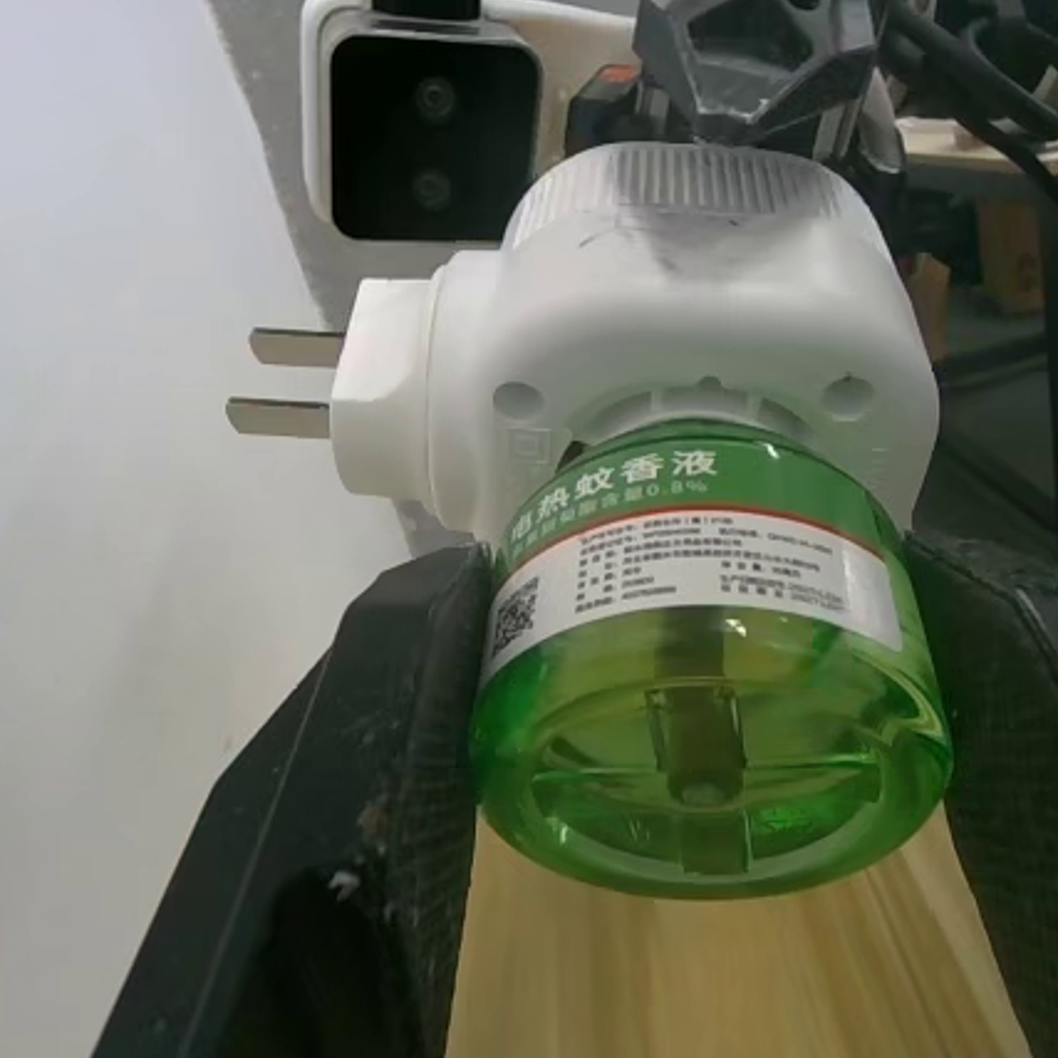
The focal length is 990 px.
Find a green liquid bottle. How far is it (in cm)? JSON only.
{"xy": [709, 719], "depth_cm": 7.6}
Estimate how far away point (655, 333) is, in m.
0.103
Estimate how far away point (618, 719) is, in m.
0.077
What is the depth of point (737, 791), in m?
0.082
